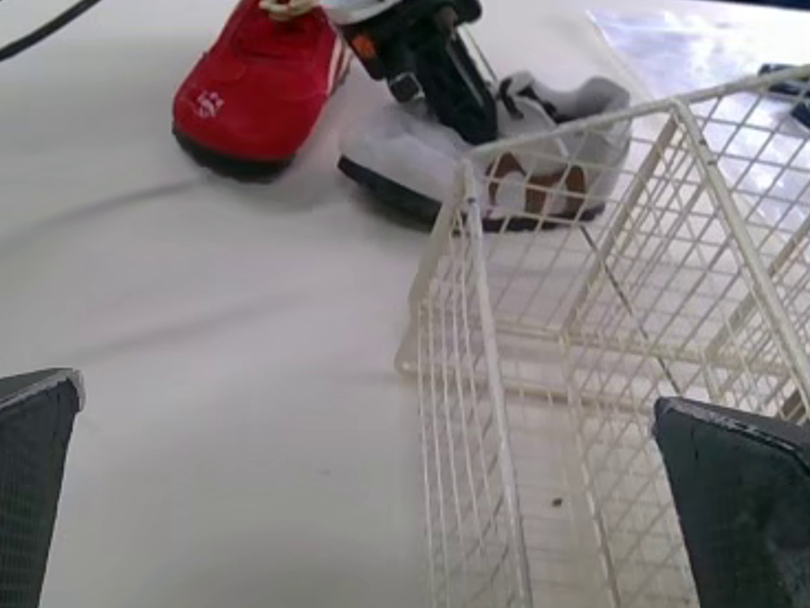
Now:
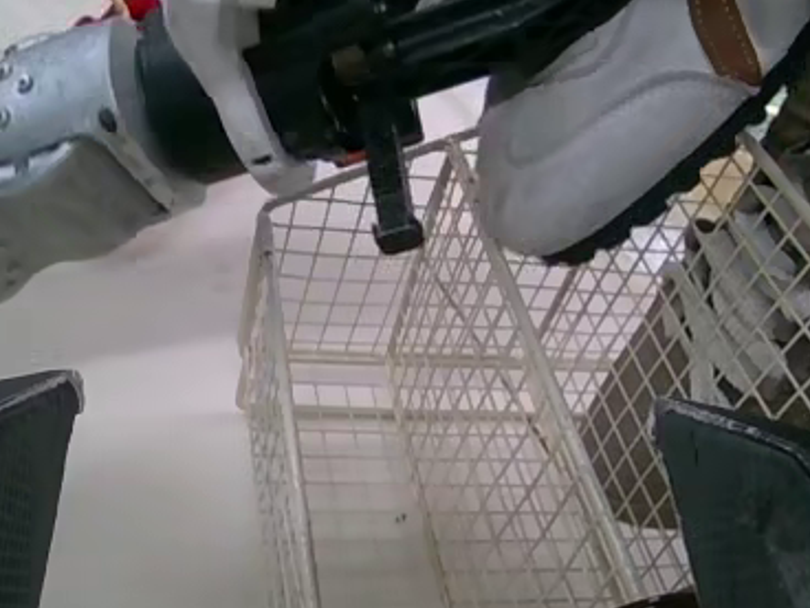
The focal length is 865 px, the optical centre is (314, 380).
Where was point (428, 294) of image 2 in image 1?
[617, 269]
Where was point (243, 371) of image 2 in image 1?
[410, 330]
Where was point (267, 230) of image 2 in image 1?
[469, 177]
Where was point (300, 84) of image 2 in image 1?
moved
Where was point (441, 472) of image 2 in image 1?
[612, 460]
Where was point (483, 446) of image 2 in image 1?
hidden
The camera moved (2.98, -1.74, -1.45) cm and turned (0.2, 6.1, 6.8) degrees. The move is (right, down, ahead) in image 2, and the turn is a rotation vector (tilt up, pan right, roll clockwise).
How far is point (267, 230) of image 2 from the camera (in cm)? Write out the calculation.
Same point in image 1: (469, 177)
Lens distortion: small
With the camera's turn undone = (469, 177) rotated by (-0.2, -6.1, -6.8) degrees = (351, 171)
Parallax in x = 351 - 267 = 84 px
Pixels from centre = 351 - 314 = 37 px
Depth = (focal length × move right - pixels from centre × move ahead) / parallax = (865 × 2.98 - 37 × (-1.45)) / 84 = (2577.7 - (-53.65)) / 84 = 2631.35 / 84 = 31.3 cm
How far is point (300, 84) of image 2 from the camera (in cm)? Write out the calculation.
Same point in image 1: it moved, so can't triangulate
Depth by eye ≈ 21.0 cm
